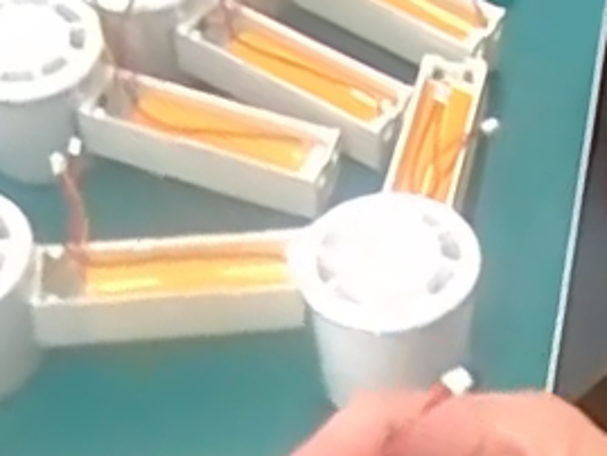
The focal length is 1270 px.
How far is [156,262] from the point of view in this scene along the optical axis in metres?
0.452

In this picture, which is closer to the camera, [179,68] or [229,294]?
[229,294]

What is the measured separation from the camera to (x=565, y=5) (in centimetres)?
104.6

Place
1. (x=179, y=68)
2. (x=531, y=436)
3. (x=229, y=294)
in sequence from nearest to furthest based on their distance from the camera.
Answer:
(x=531, y=436) < (x=229, y=294) < (x=179, y=68)

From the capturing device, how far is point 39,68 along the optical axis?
1.563 feet

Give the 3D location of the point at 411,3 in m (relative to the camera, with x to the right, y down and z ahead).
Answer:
(0.045, -0.094, 0.528)

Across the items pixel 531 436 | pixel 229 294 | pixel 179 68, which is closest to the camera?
pixel 531 436

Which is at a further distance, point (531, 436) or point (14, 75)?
point (14, 75)

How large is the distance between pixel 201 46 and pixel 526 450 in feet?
0.898

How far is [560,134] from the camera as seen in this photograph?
1.125 m

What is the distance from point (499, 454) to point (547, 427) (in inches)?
0.49

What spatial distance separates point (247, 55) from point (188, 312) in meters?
0.119

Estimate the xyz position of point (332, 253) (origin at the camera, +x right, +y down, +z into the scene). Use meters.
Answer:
(0.010, 0.008, 0.411)

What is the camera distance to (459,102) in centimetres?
50.8

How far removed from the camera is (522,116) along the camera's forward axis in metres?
1.128

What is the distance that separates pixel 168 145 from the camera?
1.606 ft

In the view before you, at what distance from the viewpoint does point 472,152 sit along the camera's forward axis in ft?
1.470

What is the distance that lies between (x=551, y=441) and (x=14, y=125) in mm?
284

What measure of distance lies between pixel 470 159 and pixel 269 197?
0.279 feet

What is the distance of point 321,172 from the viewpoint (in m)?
0.477

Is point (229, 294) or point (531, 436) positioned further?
point (229, 294)

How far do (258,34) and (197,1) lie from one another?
0.029 metres

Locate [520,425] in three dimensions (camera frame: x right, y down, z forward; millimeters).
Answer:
(49, 45, 288)
